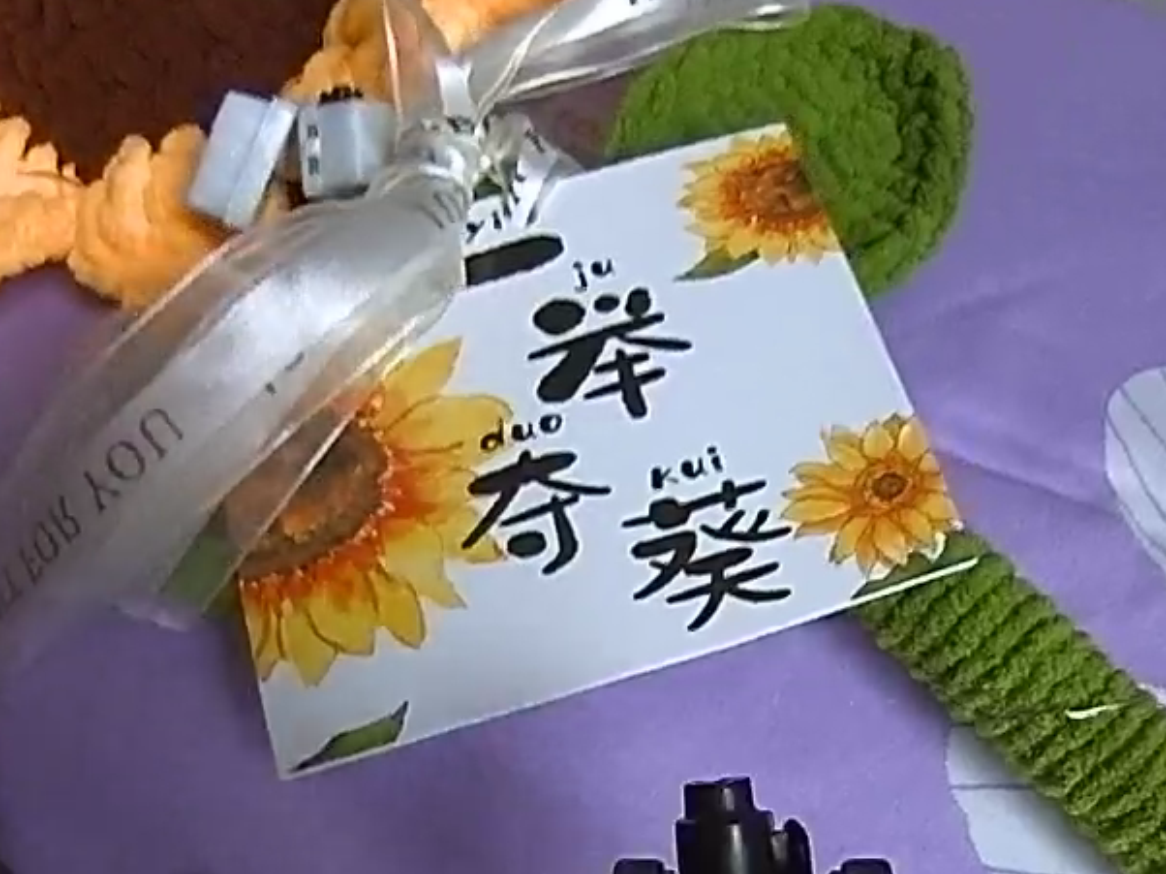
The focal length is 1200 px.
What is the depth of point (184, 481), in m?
0.162
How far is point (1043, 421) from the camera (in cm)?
22.7
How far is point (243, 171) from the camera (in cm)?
18.9
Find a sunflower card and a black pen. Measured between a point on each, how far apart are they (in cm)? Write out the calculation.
Sunflower card: at (655, 446), depth ≈ 18.5 cm
Black pen: at (740, 867), depth ≈ 11.6 cm
Offset across the image ≈ 5.1 cm
Depth offset = 18.5 - 11.6 = 6.9 cm
Total distance = sqrt(offset across the image^2 + depth offset^2) = sqrt(5.1^2 + 6.9^2) = 8.6 cm
